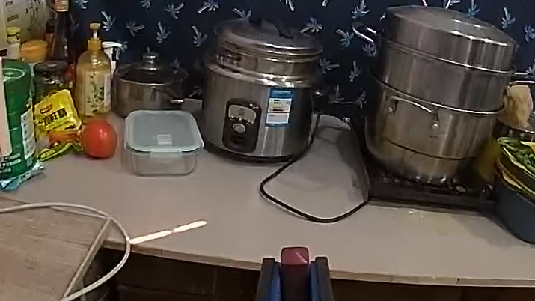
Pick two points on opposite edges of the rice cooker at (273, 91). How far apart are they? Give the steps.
True size ≈ 22.5 cm
Opposite edges: (205, 79), (313, 99)
Size in pixels = √((313 - 205)² + (99 - 79)²) = 110 px
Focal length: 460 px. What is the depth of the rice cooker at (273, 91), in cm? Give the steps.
Depth = focal length · true size / size in pixels = 460 · 22.5 / 110 = 94.1 cm
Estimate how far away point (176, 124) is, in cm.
91.4
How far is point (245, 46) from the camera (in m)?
0.87
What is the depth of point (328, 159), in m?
1.03
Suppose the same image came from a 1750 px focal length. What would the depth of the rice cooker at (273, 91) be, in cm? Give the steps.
Depth = focal length · true size / size in pixels = 1750 · 22.5 / 110 = 358.0 cm
